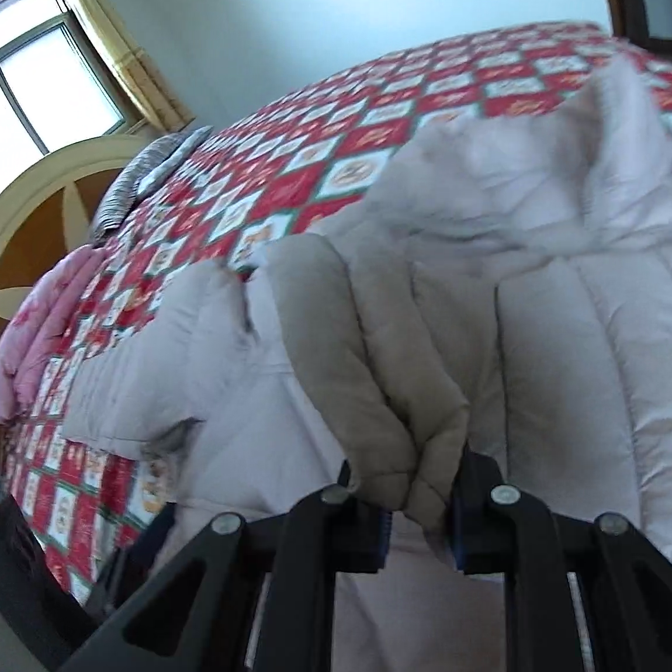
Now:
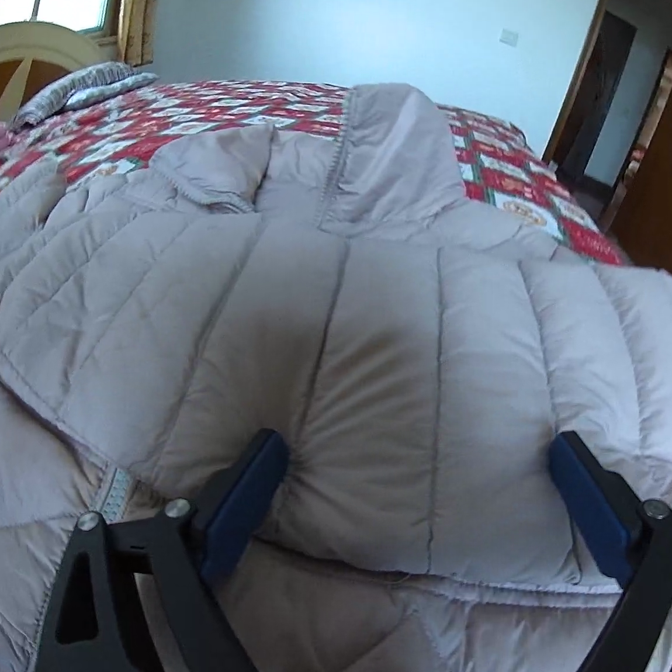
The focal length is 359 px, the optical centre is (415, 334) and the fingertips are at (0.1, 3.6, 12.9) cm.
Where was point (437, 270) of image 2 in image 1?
out of view
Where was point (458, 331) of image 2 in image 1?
out of view
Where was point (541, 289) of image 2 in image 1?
out of view
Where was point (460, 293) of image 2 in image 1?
out of view
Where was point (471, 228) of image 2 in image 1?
out of view
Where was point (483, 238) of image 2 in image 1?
out of view
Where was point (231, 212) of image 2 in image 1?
[507, 244]
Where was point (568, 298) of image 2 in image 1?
out of view
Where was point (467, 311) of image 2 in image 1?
out of view
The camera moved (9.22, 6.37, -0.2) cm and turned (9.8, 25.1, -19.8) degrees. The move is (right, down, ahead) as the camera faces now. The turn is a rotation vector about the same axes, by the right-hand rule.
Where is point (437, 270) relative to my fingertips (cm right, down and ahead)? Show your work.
Same point in image 1: out of view, so can't triangulate
Estimated depth ≈ 17.1 cm
Right of the camera = (x - centre x) × depth / focal length = (437 - 415) × 17.1 / 359 = 1.0 cm
Down from the camera = (y - centre y) × depth / focal length = (270 - 334) × 17.1 / 359 = -3.0 cm
Offset = (right, down, depth) - fingertips = (1.0, -3.0, 17.1) - (0.1, 3.6, 12.9) = (0.9, -6.6, 4.2) cm
Between the fingers? no
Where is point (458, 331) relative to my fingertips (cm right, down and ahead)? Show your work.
Same point in image 1: out of view, so can't triangulate
Estimated depth ≈ 14.2 cm
Right of the camera = (x - centre x) × depth / focal length = (458 - 415) × 14.2 / 359 = 1.7 cm
Down from the camera = (y - centre y) × depth / focal length = (331 - 334) × 14.2 / 359 = -0.1 cm
Offset = (right, down, depth) - fingertips = (1.7, -0.1, 14.2) - (0.1, 3.6, 12.9) = (1.6, -3.7, 1.3) cm
Between the fingers? no
